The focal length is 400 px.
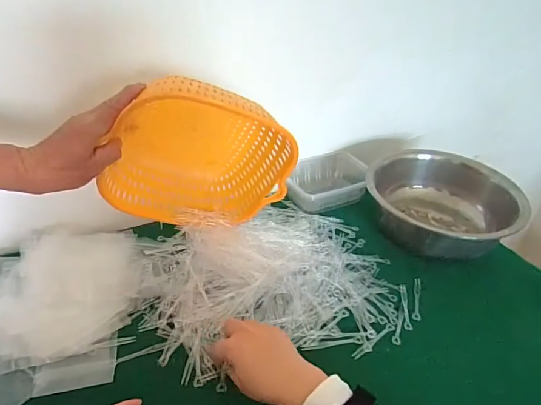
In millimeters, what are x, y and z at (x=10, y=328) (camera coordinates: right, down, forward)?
(-316, 153, 489)

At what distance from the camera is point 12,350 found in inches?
18.75

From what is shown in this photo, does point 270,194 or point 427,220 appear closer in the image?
point 270,194

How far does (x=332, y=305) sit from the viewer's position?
22.82 inches

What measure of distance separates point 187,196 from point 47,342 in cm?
26.1

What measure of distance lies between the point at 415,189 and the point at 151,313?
1.703 ft

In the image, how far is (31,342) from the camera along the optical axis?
19.01 inches

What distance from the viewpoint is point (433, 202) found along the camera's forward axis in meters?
0.809

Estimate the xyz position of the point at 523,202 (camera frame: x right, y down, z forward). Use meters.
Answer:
(0.426, -0.001, 0.677)

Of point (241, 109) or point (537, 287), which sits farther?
point (537, 287)

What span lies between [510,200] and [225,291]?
0.496 metres

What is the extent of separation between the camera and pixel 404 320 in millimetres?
569

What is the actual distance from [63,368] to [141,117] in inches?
12.64

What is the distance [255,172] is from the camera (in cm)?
59.3

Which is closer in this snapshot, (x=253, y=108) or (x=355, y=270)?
(x=253, y=108)

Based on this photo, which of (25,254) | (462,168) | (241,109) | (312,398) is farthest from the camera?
(462,168)

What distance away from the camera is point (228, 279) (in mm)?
564

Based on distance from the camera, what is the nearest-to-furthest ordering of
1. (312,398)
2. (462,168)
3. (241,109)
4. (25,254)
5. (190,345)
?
(312,398)
(241,109)
(190,345)
(25,254)
(462,168)

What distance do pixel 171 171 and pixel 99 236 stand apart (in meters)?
0.170

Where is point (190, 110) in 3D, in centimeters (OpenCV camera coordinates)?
(-10.8, -12.5, 54.2)

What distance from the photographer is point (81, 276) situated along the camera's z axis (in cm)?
56.7

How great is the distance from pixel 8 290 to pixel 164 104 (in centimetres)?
33.4

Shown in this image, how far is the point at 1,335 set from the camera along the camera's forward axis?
0.484 m
